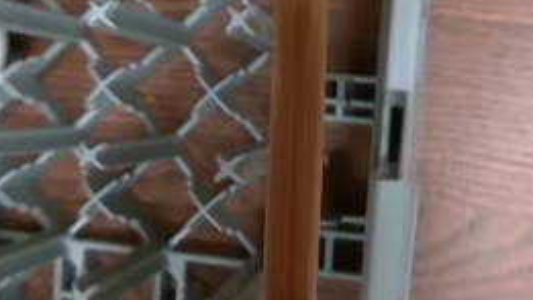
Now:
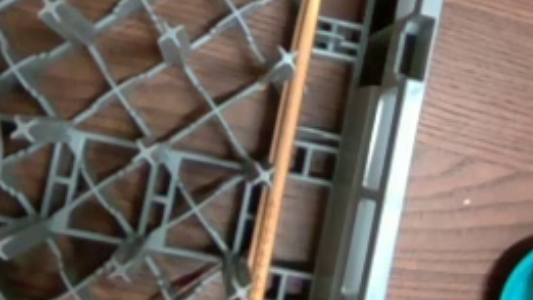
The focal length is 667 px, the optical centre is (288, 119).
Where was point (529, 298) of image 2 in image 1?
out of view
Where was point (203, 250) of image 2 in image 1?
out of view
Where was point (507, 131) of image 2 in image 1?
out of view
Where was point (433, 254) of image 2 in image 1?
out of view
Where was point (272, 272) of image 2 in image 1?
out of view
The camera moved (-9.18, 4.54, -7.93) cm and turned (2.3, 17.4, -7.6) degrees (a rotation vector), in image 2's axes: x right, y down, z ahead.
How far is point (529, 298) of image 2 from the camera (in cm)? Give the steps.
In image 1: out of view, so can't triangulate
Estimated depth ≈ 39.4 cm
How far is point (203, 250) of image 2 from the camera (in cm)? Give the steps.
In image 1: out of view, so can't triangulate
Estimated depth ≈ 36.8 cm
